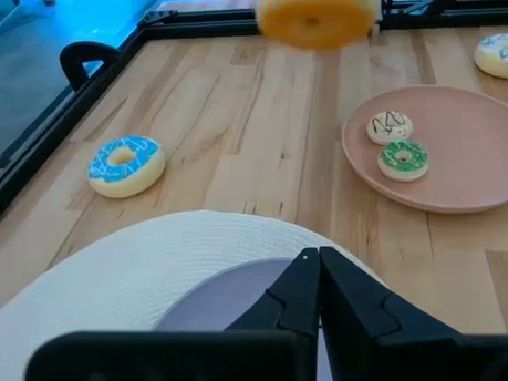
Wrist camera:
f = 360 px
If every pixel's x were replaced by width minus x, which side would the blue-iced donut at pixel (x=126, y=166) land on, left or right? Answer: right
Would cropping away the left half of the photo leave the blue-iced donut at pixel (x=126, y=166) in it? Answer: no
